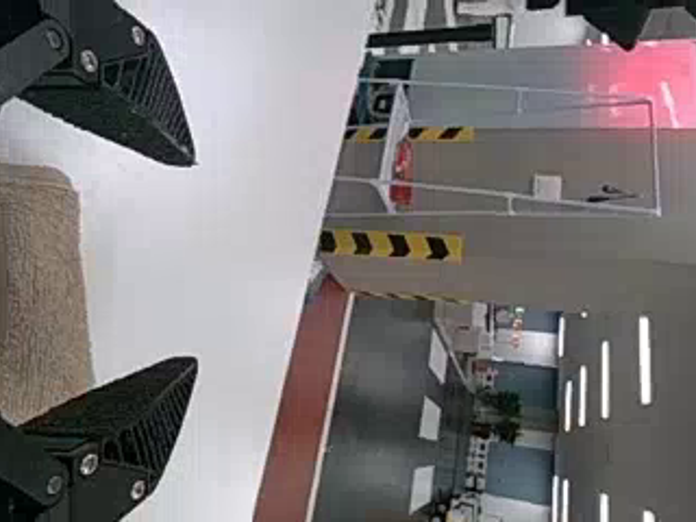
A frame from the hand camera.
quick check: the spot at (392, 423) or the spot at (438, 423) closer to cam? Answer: the spot at (392, 423)
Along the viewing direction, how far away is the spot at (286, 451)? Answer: 2.47 metres
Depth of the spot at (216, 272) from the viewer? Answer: 0.42 metres
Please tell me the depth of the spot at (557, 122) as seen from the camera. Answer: 2.27 metres
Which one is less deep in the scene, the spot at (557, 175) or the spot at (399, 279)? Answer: the spot at (557, 175)
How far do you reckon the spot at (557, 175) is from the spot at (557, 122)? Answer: 0.30 metres
